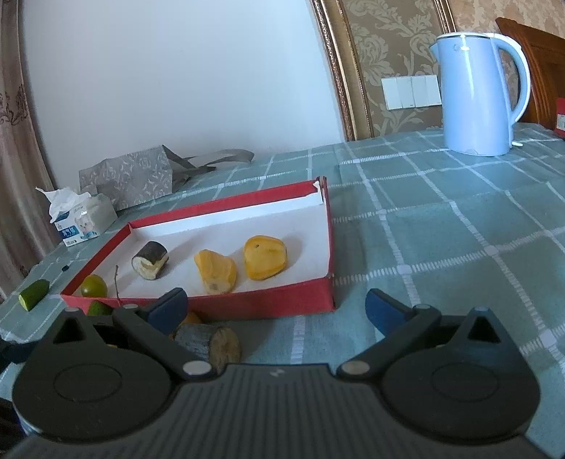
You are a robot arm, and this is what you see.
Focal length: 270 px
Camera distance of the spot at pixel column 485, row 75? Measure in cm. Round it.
31 cm.
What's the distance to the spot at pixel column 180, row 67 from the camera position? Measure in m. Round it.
0.69 m.
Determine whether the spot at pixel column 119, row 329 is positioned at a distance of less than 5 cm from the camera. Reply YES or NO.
NO.
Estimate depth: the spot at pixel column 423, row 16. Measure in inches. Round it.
19 in.
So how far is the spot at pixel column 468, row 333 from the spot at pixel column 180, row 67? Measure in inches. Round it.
36 in.
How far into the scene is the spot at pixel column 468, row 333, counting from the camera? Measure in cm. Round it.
6 cm.
